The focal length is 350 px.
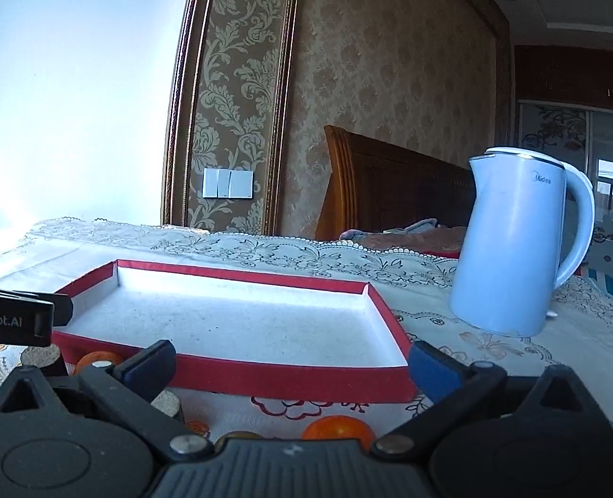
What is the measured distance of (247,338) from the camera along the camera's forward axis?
1.037 ft

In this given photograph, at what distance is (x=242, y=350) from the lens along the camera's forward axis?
0.29 m

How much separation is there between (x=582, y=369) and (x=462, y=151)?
2186 mm

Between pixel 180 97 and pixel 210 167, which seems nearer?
pixel 180 97

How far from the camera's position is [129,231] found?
68.6 centimetres

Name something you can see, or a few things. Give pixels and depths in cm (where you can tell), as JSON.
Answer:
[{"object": "pale blue electric kettle", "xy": [515, 242], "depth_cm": 37.7}, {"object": "greenish fruit", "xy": [237, 434]}, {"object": "shallow red-walled tray", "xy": [284, 376], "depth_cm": 22.6}]

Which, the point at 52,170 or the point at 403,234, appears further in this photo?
the point at 403,234

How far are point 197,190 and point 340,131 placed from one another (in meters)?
0.63

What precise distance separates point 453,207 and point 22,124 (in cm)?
211.0

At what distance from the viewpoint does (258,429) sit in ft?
0.67

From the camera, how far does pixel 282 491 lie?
0.04 metres

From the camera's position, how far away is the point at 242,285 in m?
0.40

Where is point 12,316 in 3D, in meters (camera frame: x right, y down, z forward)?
(-0.118, 0.027, 0.104)

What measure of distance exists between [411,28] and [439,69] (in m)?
0.34

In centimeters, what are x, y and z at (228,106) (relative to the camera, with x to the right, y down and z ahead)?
(-23.9, -44.2, 101.1)

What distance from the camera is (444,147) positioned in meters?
2.01

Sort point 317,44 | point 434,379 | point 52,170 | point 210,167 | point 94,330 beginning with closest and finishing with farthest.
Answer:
point 434,379, point 94,330, point 52,170, point 210,167, point 317,44

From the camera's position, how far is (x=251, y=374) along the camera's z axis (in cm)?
22.5
